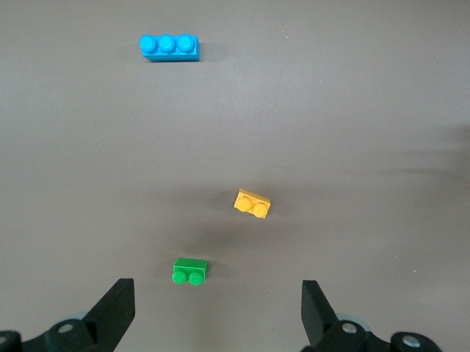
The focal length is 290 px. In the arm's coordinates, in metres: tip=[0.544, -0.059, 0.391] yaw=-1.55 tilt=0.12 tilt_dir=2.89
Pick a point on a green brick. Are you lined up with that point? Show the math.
Green brick: at (190, 270)
Spot straight below the gripper: (238, 170)
Error right in the picture ≈ -0.095 m
Error up in the picture ≈ -0.186 m
Picture right, in the arm's axes = (cos(yaw), sin(yaw)) = (cos(-1.55), sin(-1.55)) = (0.021, -1.000)
Picture up, in the arm's axes = (-sin(yaw), cos(yaw)) = (1.000, 0.021)
Move = error right × picture right + error up × picture up = -0.095 × (0.021, -1.000) + (-0.186) × (1.000, 0.021) = (-0.188, 0.091) m
New position = tip + move = (0.544, -0.059) + (-0.188, 0.091) = (0.356, 0.032) m
Distance to move = √((-0.188)² + 0.091²) = 0.209 m
Lined up (within 0.02 m)? 0.209 ≥ 0.02, so no
